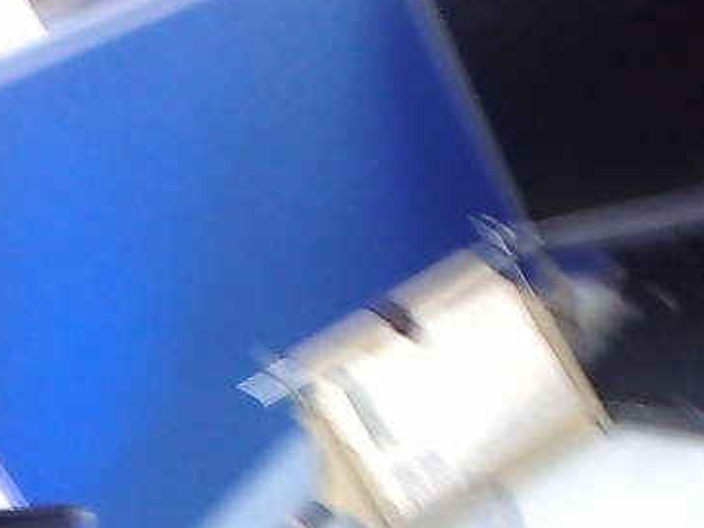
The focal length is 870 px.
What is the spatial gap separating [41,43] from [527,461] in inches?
20.17

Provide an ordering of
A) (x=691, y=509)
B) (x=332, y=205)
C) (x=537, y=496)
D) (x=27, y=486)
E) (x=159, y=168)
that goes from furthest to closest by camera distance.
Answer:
(x=332, y=205)
(x=159, y=168)
(x=27, y=486)
(x=537, y=496)
(x=691, y=509)

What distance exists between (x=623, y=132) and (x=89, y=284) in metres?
0.441

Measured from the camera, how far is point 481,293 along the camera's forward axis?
26.09 inches

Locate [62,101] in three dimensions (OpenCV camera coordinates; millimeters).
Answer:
(-235, -132, 737)

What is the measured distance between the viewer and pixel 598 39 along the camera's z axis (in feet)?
1.862

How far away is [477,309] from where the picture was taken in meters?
0.661

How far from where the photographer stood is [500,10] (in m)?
0.608

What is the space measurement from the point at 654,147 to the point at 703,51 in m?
0.071

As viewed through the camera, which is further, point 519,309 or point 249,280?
point 249,280

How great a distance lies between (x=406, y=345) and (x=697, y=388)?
20.8 centimetres

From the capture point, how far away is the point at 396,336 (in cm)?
65.7

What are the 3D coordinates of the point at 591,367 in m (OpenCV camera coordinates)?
(0.186, 0.080, 0.673)

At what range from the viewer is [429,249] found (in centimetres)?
92.7

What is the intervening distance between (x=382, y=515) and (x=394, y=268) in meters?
0.325

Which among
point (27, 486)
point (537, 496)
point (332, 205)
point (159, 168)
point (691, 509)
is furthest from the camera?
point (332, 205)

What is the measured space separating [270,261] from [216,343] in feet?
0.309

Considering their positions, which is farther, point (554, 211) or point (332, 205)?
point (332, 205)

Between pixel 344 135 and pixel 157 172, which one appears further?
pixel 344 135

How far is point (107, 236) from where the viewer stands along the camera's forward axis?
749mm

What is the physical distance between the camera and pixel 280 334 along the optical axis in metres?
0.831

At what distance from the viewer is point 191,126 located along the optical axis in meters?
0.793

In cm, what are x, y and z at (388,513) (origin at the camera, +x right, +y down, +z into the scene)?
(2.7, 18.3, 63.4)
